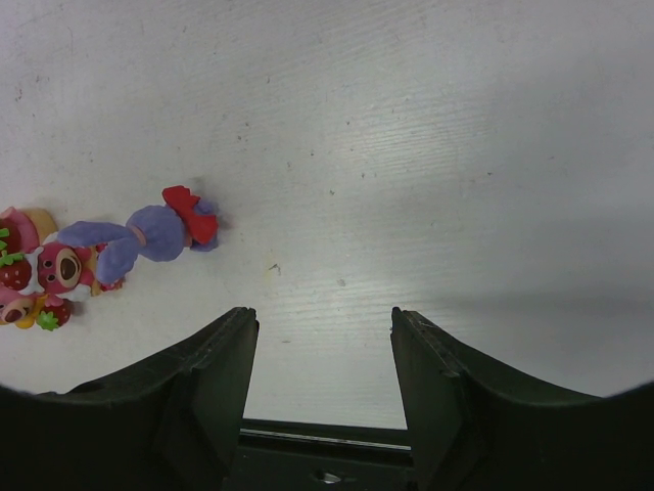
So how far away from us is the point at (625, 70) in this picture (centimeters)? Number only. 18.0
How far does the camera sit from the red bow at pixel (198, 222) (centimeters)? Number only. 24.8
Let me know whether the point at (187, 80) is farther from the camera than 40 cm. No.
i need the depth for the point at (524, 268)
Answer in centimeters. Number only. 20.6
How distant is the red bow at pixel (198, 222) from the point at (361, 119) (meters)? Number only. 0.116
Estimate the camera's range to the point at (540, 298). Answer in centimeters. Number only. 20.6
